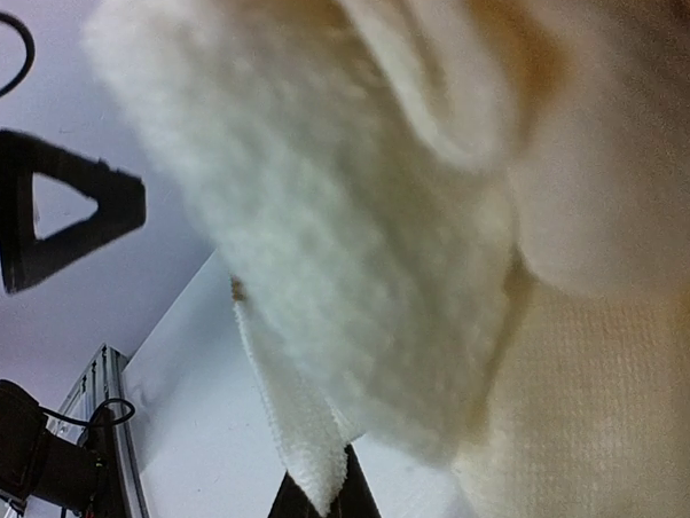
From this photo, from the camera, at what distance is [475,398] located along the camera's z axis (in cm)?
14.5

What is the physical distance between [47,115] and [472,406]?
18.71 inches

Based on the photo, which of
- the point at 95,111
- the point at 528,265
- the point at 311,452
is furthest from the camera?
the point at 95,111

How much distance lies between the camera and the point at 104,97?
0.358 m

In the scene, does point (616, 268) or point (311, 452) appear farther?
point (616, 268)

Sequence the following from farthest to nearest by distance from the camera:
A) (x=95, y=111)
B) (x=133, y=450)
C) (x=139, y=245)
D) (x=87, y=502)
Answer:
(x=139, y=245)
(x=95, y=111)
(x=133, y=450)
(x=87, y=502)

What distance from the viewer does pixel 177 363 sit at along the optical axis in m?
0.349

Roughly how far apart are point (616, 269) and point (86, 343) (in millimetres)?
539

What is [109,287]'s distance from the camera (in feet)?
1.380

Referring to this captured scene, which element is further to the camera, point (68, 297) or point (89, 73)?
point (68, 297)

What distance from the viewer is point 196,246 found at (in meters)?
0.463

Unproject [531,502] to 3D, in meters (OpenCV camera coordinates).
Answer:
(0.067, 0.086, 0.111)

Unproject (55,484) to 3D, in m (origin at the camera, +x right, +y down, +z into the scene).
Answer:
(-0.238, 0.188, 0.227)

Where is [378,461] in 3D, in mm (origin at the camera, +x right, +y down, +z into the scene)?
(17, 97, 172)

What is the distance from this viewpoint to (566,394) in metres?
0.121

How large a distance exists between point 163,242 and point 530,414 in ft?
1.418

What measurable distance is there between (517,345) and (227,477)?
195 millimetres

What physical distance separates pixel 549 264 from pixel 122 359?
19.54 inches

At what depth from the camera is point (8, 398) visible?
0.219 m

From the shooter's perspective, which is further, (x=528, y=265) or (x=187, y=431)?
(x=187, y=431)

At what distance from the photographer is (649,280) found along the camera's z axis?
11.2cm

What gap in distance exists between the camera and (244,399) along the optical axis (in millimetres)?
258

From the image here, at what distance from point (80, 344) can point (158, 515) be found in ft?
0.945
